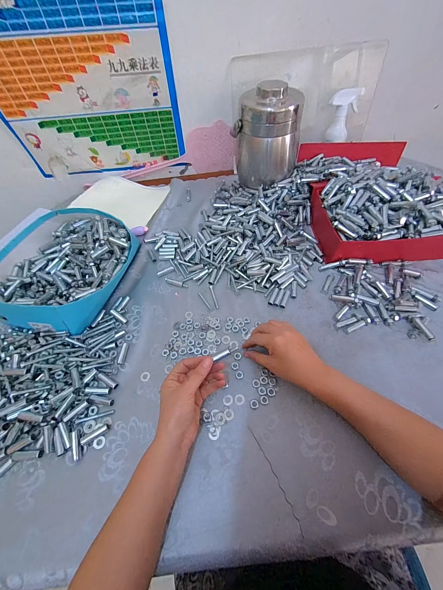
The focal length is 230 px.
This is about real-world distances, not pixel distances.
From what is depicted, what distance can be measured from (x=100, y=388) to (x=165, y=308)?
0.182 m

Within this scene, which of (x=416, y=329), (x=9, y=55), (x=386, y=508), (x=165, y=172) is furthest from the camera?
(x=165, y=172)

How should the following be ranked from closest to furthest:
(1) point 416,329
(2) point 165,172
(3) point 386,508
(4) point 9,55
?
(3) point 386,508
(1) point 416,329
(4) point 9,55
(2) point 165,172

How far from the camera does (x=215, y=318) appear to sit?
0.447 meters

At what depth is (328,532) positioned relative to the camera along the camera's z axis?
27.8 cm

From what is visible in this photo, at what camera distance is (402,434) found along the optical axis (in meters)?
0.276

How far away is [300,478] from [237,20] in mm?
899

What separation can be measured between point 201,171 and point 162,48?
29.6 cm

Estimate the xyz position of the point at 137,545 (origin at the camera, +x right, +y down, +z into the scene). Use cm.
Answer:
(-8.9, 26.6, 24.0)

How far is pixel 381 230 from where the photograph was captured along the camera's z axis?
43.7 cm

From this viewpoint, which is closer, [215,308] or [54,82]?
[215,308]

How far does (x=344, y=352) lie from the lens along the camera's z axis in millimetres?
401

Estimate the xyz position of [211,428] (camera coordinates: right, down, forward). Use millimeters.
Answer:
(-15, 204, 345)

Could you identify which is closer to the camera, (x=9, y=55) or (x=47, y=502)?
(x=47, y=502)

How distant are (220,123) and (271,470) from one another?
826 millimetres

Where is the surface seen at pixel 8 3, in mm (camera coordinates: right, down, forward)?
(-429, -587, 455)

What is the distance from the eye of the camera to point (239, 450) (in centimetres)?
32.8

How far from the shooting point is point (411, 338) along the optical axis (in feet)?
1.322

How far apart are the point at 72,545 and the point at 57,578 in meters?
0.028

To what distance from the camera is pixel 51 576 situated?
27.1cm

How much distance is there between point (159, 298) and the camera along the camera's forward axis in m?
0.487

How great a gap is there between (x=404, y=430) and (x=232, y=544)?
25.3 cm

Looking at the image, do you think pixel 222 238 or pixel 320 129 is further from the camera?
pixel 320 129
